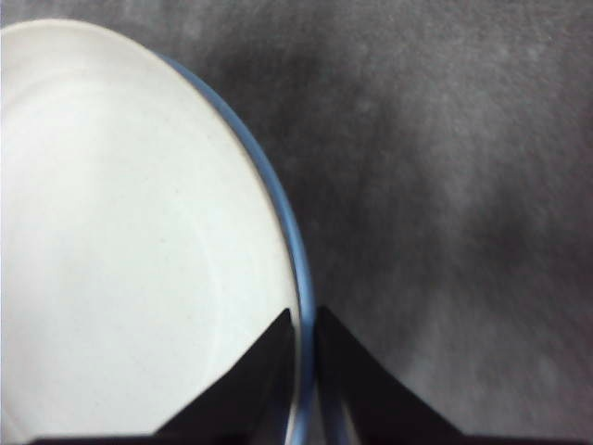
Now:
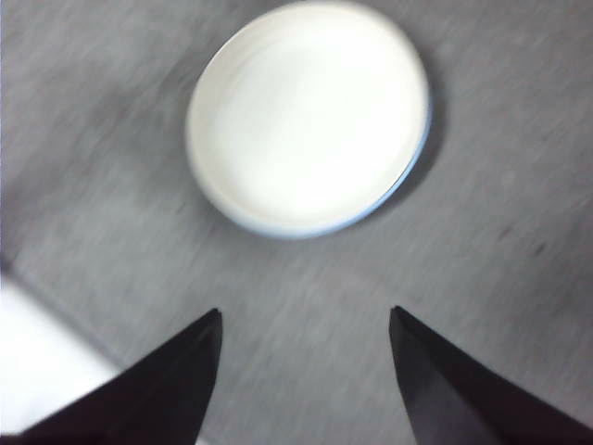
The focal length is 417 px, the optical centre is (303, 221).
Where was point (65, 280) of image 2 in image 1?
out of view
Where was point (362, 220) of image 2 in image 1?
out of view
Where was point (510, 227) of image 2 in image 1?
out of view
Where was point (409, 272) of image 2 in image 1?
out of view
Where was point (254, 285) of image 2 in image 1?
out of view
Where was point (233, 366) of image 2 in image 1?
out of view
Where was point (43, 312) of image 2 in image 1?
out of view
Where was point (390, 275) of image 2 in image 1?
out of view
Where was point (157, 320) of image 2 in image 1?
out of view
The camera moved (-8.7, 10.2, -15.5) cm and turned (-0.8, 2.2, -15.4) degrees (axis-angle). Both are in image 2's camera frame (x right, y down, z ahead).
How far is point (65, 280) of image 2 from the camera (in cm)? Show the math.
In image 1: out of view, so can't triangulate
Depth by eye ≈ 41.9 cm
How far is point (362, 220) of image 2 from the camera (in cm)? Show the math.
In image 1: out of view, so can't triangulate
Depth by eye ≈ 33.2 cm
